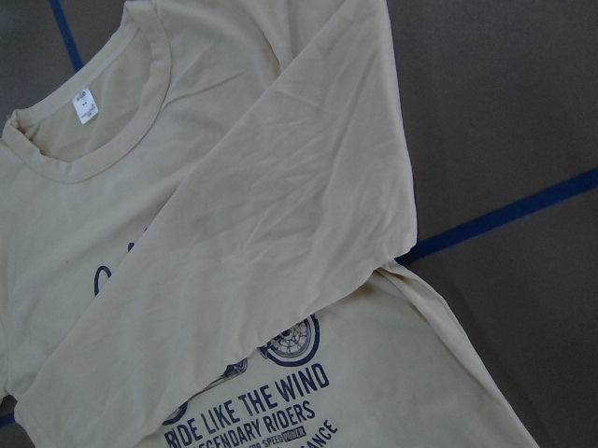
Which is closer to the camera if you compare the spot at pixel (x=547, y=373) and the spot at pixel (x=106, y=225)?
=> the spot at pixel (x=547, y=373)
Say which is nearer to the lens: the spot at pixel (x=537, y=398) or the spot at pixel (x=292, y=384).
=> the spot at pixel (x=537, y=398)
